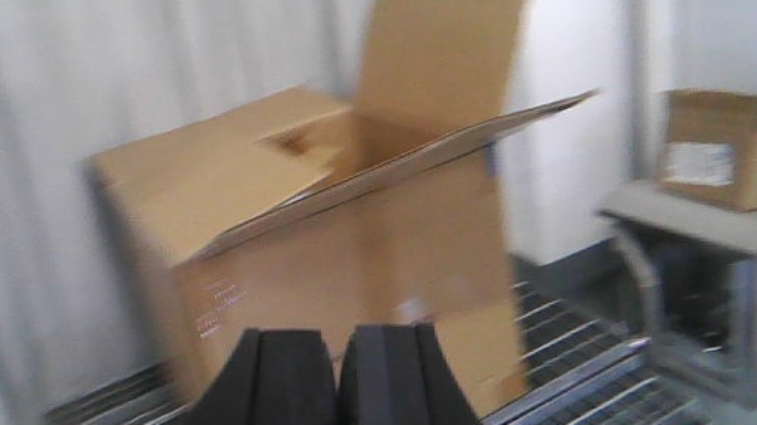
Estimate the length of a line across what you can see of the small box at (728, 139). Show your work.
Real size ≈ 19.8 cm
Edges: (721, 204), (733, 94)
Size in the image = √((733 − 721)² + (204 − 94)²) = 111 px
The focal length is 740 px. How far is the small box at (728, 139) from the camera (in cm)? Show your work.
Distance = focal length × real size / size in the image = 740 × 19.8 / 111 = 132.0 cm
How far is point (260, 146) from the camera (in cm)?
117.4
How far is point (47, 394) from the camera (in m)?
1.49
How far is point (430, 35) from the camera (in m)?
1.21
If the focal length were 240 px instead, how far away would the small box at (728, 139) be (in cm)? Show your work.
Distance = focal length × real size / size in the image = 240 × 19.8 / 111 = 42.8 cm
